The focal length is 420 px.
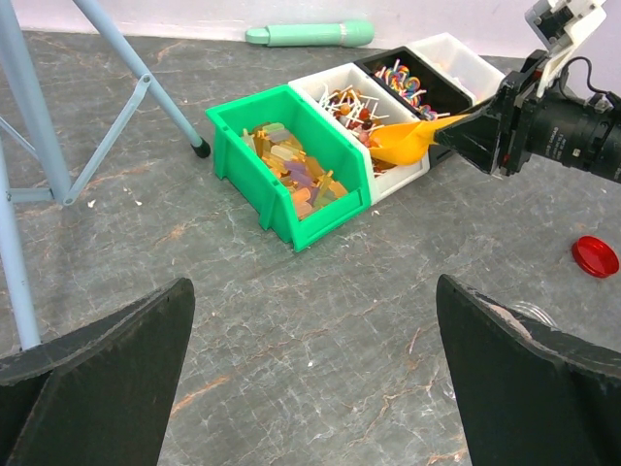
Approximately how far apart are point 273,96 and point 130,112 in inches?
6.98

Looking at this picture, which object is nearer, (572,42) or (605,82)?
(572,42)

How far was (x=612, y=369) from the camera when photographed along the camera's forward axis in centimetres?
6.8

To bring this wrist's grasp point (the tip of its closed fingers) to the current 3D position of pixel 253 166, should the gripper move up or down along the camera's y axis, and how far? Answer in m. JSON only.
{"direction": "up", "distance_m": 0.088}

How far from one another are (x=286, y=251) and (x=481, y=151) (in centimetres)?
23.2

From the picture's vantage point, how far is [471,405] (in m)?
0.115

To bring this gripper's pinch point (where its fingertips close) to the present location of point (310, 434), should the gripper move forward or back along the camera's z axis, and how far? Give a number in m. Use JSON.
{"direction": "forward", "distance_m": 0.221}

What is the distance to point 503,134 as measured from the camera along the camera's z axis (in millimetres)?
386

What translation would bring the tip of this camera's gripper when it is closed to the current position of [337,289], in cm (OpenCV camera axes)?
(2.8, 4.4, 31.3)

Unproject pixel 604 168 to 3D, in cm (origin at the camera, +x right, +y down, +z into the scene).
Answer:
(24.5, -5.4, 34.3)

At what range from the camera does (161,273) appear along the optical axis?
0.428 metres

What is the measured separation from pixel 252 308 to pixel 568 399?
37.5cm

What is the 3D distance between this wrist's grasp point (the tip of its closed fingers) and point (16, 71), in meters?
0.292

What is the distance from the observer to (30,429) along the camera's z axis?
6.5 centimetres

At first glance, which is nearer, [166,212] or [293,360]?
[293,360]

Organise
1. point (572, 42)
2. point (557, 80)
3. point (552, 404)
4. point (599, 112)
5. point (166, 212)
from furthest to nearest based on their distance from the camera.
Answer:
point (166, 212) > point (557, 80) > point (599, 112) > point (572, 42) > point (552, 404)

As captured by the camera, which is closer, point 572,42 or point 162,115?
point 572,42

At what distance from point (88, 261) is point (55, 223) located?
2.32 inches

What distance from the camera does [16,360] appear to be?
0.081m

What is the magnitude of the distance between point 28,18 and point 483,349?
740mm

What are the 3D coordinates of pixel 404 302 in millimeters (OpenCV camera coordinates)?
(106, 78, 472)

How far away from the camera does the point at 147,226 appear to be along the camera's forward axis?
0.455m

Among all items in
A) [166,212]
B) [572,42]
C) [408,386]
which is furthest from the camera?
[166,212]

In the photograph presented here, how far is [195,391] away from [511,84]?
380mm

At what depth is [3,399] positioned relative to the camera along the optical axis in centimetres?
5.9

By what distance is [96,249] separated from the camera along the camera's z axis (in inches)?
16.81

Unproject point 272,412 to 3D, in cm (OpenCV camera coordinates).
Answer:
(-3.4, 16.0, 37.4)
